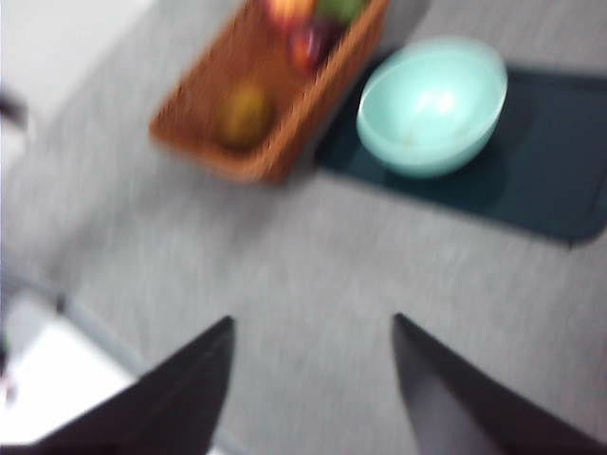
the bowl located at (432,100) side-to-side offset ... right 118 millimetres
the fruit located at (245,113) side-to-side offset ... left 71 millimetres
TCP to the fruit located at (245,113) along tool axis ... 369 millimetres
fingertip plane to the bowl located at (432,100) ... 329 millimetres
